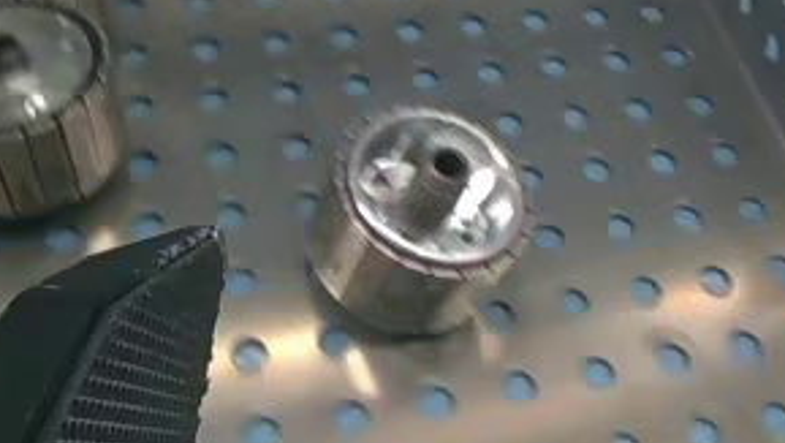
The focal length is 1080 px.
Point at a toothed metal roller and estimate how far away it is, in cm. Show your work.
Location: (419, 218)
Opposite edges: (368, 324), (468, 123)
Size in the image = √((468 − 368)² + (324 − 123)²) = 225 px
True size ≈ 4.9 cm
Depth = focal length × true size ÷ size in the image = 1080 × 4.9 ÷ 225 = 23.5 cm
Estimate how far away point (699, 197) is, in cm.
27.8
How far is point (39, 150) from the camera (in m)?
0.224
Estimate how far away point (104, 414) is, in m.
0.074
